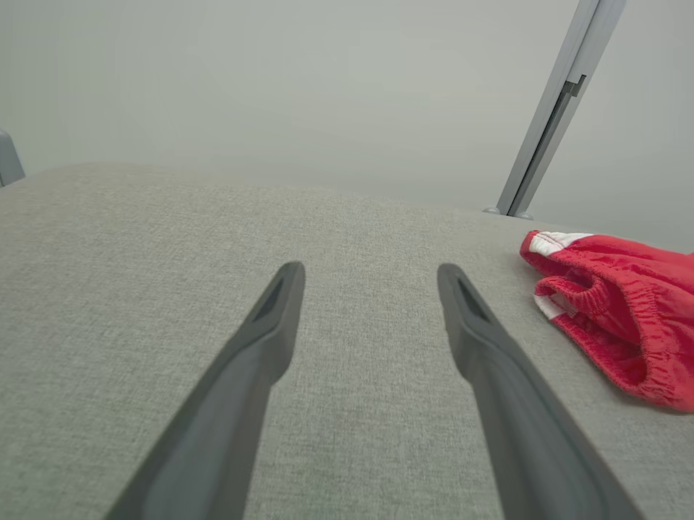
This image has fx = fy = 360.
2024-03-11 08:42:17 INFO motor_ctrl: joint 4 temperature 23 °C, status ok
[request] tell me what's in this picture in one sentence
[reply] a robot gripper's two grey fingers are held open over a grey fabric-covered surface, with a crumpled red and white piece of clothing off to the right and a metal post behind it.
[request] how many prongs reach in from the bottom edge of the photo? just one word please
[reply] two
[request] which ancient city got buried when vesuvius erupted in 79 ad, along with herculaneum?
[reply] pompeii
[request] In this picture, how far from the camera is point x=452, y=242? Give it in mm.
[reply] Point x=452, y=242 sits about 315 millimeters away.
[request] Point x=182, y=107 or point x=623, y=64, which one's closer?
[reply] It looks like point x=623, y=64 is nearer.
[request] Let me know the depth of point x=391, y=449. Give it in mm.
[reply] Maybe 163 millimeters.
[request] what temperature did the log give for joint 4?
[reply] 23 °c
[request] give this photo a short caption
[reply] open gripper near a crumpled red garment
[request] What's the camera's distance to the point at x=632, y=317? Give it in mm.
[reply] The point at x=632, y=317 sits about 191 millimeters away.
